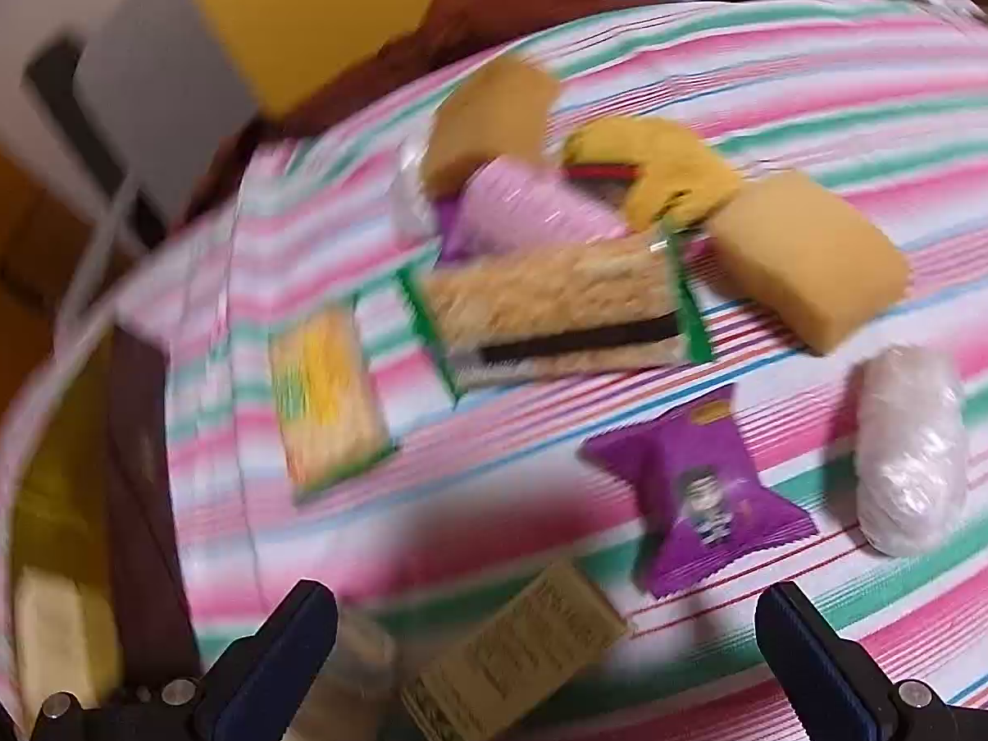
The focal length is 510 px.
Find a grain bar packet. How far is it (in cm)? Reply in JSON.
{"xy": [589, 306], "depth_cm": 17.1}
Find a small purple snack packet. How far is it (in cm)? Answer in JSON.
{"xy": [690, 469], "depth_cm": 14.8}
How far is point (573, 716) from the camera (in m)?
0.155
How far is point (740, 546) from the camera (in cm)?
14.1
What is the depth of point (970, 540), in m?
0.133
